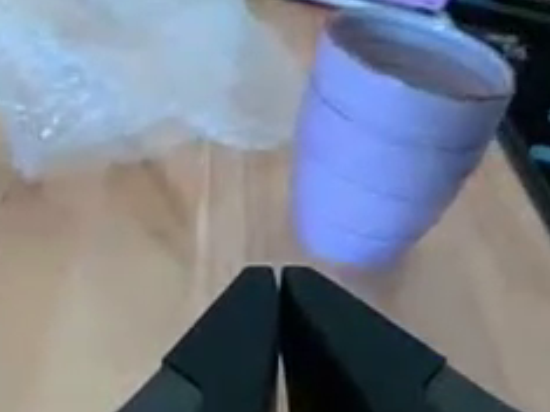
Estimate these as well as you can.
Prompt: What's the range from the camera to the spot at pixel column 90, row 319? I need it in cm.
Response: 30.4 cm

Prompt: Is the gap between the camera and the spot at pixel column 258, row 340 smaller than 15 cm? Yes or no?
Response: yes

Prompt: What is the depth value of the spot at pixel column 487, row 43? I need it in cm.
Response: 74.7 cm

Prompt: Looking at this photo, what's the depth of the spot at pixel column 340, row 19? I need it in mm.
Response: 352 mm

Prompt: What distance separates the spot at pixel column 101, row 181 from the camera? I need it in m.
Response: 0.380 m

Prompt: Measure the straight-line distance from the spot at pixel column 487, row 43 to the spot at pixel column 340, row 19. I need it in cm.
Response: 43.7 cm

